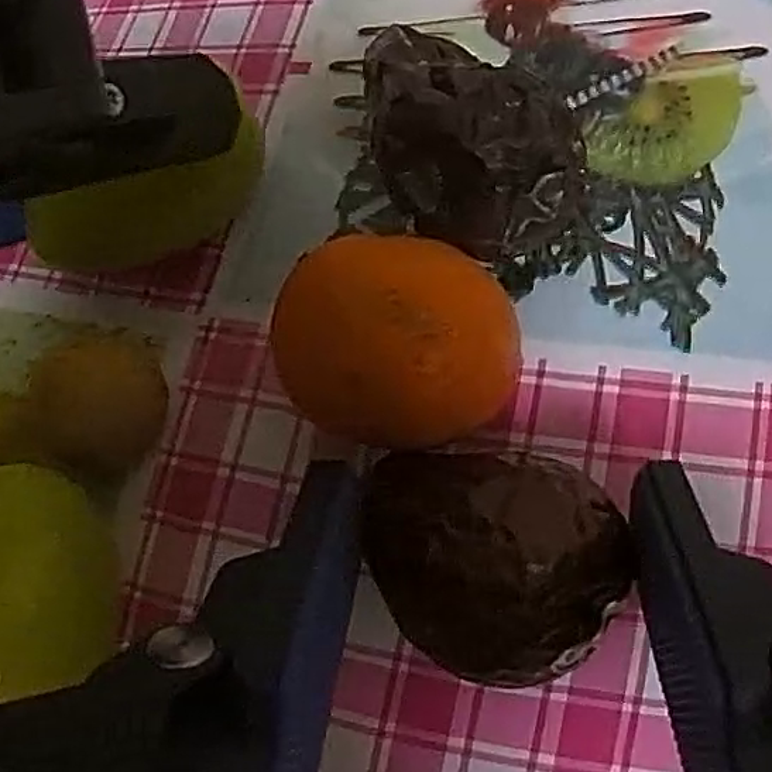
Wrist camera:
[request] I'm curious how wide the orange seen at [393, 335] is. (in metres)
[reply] 0.037 metres
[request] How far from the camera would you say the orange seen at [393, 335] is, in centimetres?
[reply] 12.0 centimetres
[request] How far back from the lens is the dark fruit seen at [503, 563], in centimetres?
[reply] 10.5 centimetres
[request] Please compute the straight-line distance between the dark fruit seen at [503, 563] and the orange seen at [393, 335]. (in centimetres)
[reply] 3.5 centimetres
